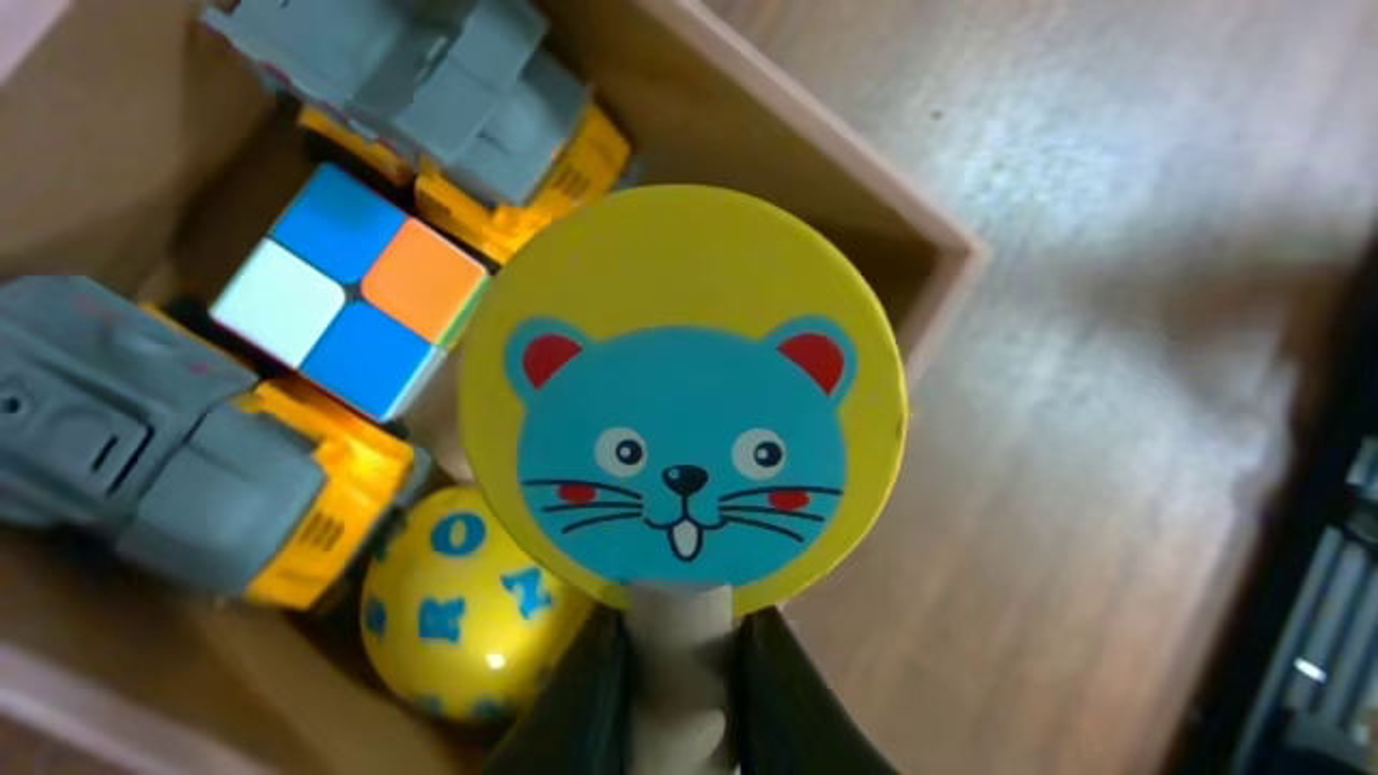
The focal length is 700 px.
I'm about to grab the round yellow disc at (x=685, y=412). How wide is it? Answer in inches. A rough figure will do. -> About 2 in.
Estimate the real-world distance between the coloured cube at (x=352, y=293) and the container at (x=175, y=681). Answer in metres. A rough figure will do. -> About 0.10 m.
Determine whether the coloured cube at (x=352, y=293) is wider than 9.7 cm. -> No.
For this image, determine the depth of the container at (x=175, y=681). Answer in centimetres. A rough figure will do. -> About 15 cm.
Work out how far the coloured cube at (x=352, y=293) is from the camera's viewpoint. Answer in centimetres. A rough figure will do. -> About 18 cm.
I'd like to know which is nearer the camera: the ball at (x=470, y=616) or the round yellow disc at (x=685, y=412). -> The round yellow disc.
